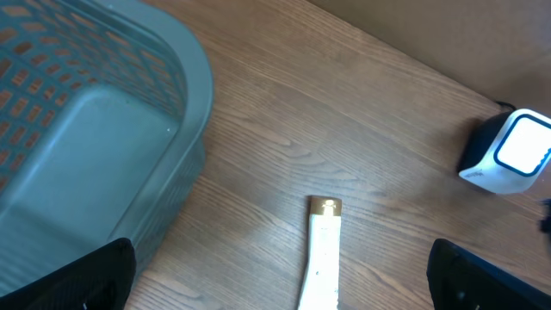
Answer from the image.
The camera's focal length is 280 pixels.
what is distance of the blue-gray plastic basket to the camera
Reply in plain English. The blue-gray plastic basket has a depth from the camera of 0.450 m.
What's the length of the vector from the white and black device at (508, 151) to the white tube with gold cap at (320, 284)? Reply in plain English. The white tube with gold cap at (320, 284) lies at a distance from the white and black device at (508, 151) of about 0.353 m.
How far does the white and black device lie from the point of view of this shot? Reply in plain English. The camera is separated from the white and black device by 0.426 m.
